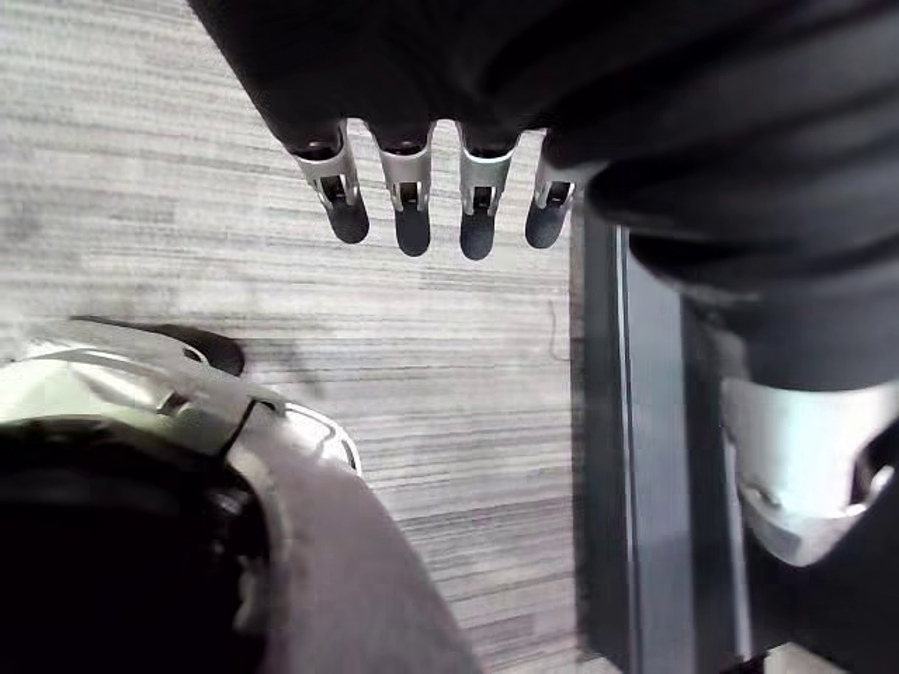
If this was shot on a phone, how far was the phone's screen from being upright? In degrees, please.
71 degrees

